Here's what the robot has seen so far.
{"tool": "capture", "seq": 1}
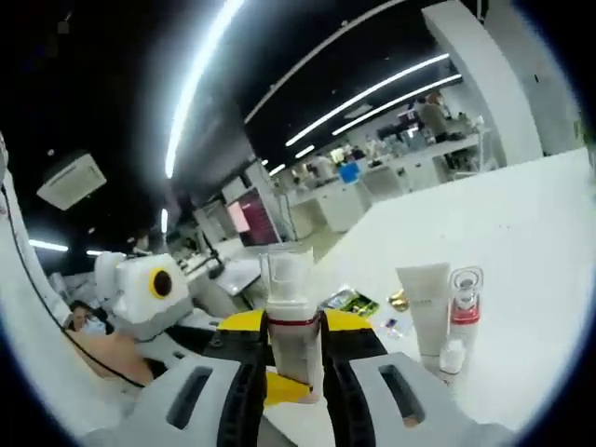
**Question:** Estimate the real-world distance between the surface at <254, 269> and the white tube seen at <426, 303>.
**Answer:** Roughly 57.5 cm.

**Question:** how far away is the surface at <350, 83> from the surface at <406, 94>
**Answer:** Somewhere around 149.5 cm.

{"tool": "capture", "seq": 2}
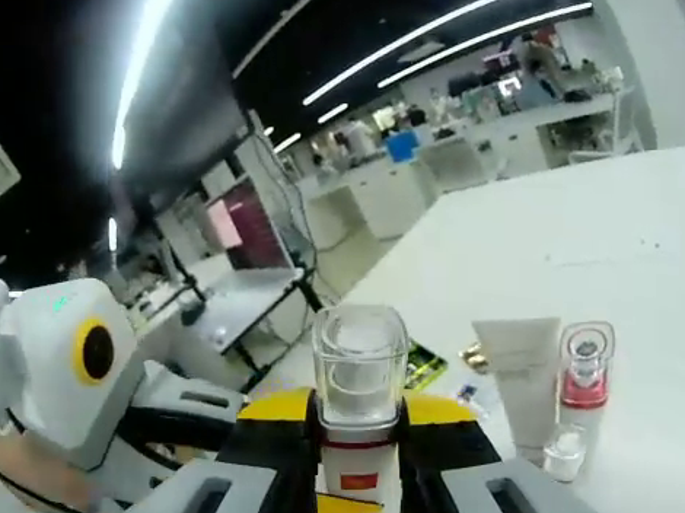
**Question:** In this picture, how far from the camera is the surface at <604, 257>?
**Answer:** That's 39.5 cm.

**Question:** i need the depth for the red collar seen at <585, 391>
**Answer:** Roughly 14.2 cm.

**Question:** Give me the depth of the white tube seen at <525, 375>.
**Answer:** I'd estimate 17.7 cm.

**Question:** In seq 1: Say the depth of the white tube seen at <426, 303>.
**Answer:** 17.0 cm or so.

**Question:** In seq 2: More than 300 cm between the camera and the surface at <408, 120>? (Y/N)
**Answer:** Y

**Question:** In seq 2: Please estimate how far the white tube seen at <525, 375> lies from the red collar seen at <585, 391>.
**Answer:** Best guess: 4.7 cm.

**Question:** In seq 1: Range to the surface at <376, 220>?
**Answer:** About 90.6 cm from the camera.

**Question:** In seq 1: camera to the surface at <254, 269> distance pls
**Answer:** The surface at <254, 269> sits about 66.4 cm away.

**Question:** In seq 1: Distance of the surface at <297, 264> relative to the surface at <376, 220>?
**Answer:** Approximately 90.0 cm.

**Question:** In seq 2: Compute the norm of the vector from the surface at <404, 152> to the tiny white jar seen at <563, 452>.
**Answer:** They're about 290.0 cm apart.

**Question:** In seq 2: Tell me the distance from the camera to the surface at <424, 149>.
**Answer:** It's roughly 196.7 cm from the lens.

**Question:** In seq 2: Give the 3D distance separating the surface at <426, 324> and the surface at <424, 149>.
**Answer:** Looks like 172.5 cm.

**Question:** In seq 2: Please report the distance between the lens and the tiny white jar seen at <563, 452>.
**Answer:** Maybe 12.7 cm.

